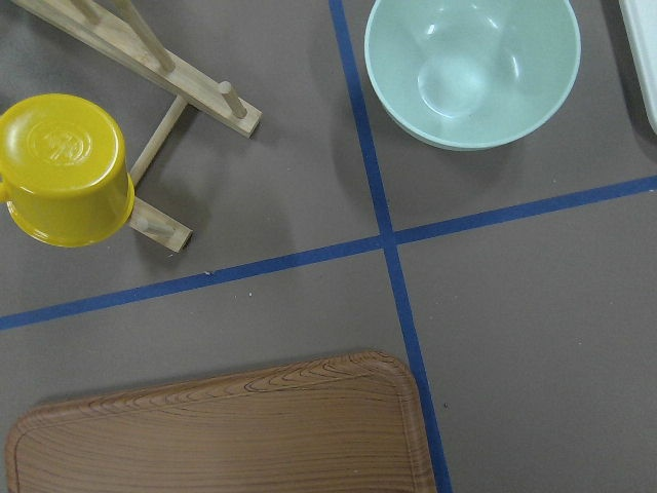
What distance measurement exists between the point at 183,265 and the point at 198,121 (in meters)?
0.111

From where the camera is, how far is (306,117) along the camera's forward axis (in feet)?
1.188

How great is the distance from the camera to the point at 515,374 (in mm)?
336

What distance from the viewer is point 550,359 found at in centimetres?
33.5

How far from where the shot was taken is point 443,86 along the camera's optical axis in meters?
0.345

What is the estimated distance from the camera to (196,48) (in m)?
0.373

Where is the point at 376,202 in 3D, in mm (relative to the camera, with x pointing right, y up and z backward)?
(35, 34, -353)

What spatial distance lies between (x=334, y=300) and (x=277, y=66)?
185mm

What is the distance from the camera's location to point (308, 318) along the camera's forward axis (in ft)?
1.146

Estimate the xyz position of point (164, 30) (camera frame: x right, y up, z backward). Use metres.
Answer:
(-0.129, 0.172, -0.376)

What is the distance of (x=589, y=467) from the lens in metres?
0.327

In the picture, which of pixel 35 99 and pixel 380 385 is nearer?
pixel 35 99

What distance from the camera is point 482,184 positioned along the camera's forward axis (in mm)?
348

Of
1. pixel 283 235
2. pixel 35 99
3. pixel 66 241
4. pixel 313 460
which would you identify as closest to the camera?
pixel 35 99

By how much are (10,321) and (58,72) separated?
0.653 ft

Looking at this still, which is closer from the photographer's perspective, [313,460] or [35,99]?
[35,99]

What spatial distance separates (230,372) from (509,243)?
0.733ft

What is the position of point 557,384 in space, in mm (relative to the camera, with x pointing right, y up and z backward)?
(161, -95, -333)

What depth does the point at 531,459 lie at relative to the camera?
0.330 meters

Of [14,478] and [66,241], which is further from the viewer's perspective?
[14,478]

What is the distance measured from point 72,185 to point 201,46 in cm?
17.3

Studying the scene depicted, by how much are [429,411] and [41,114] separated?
306 mm

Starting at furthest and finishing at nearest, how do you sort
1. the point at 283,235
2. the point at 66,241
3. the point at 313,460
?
the point at 283,235, the point at 313,460, the point at 66,241
